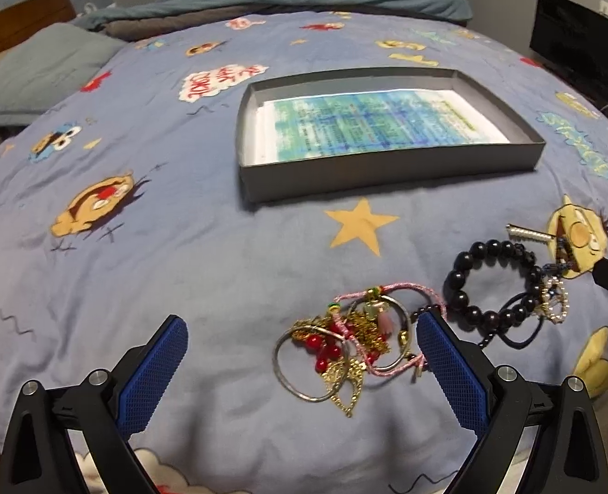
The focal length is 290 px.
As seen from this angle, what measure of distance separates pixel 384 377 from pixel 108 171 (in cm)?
34.2

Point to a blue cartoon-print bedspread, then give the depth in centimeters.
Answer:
(192, 254), 19.0 centimeters

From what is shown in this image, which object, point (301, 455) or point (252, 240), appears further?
point (252, 240)

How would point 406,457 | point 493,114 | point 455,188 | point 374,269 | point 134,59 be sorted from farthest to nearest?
point 134,59, point 493,114, point 455,188, point 374,269, point 406,457

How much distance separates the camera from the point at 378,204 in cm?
20.9

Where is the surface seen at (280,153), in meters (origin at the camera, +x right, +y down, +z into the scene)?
(-0.022, -0.087, 0.255)

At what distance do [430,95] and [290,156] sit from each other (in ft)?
0.758

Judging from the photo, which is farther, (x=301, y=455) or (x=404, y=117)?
(x=404, y=117)

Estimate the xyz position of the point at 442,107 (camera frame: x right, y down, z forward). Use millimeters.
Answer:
(176, -175, 299)

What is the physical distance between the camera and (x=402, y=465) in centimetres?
12.6

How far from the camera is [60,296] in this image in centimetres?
16.5

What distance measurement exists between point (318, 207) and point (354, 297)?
0.236ft

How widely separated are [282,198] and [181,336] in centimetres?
13.9

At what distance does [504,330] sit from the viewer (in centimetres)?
16.4

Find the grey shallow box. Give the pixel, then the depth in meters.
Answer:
(388, 164), 0.200 meters

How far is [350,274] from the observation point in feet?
0.606

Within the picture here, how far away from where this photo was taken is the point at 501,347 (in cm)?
15.8

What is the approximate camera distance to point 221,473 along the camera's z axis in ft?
0.405

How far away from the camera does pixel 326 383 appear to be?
0.522 ft
